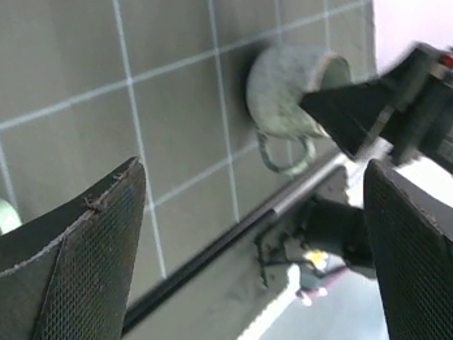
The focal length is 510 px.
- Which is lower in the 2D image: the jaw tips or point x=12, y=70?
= The jaw tips.
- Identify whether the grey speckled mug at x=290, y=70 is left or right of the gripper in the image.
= right
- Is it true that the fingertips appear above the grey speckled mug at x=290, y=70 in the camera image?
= No.
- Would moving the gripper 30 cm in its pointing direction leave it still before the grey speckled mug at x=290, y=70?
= No.
